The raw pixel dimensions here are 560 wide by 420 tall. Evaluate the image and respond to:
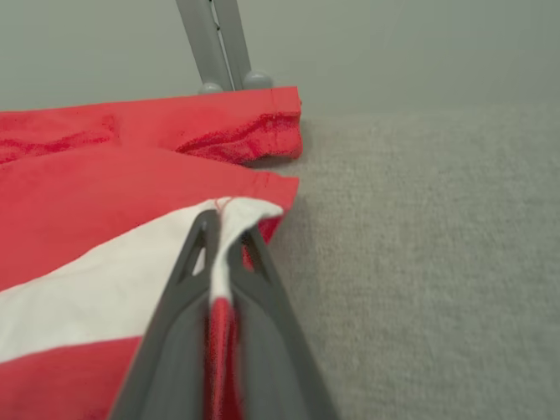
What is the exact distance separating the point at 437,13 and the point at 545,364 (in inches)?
17.22

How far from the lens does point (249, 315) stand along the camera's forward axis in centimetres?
7.3

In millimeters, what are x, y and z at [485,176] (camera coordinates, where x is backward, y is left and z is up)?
(-189, -85, 14)

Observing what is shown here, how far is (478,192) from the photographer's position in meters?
0.182

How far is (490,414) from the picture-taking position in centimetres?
12.2

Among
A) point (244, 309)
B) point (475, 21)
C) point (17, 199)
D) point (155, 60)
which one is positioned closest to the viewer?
point (244, 309)

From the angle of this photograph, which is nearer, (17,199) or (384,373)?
(384,373)

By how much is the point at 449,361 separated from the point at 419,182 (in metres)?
0.081

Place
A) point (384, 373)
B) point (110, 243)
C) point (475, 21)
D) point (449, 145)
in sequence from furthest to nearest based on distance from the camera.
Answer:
point (475, 21), point (449, 145), point (110, 243), point (384, 373)

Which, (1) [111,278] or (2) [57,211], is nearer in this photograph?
(1) [111,278]

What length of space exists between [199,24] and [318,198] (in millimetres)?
404

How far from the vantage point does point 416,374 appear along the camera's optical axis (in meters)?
0.131

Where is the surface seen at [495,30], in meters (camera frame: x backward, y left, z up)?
(-0.477, -0.232, 0.195)

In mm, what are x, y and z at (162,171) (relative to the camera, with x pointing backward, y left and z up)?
(-180, 52, 17)

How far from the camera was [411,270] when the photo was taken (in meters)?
0.157

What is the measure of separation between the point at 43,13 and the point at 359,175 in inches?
20.95

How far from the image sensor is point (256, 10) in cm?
48.9

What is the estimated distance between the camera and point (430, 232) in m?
0.169

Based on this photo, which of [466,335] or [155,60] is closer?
[466,335]

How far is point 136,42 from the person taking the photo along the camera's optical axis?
523 millimetres

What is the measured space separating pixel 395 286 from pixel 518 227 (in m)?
0.052

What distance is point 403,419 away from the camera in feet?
0.402

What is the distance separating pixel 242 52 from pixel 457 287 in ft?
1.504
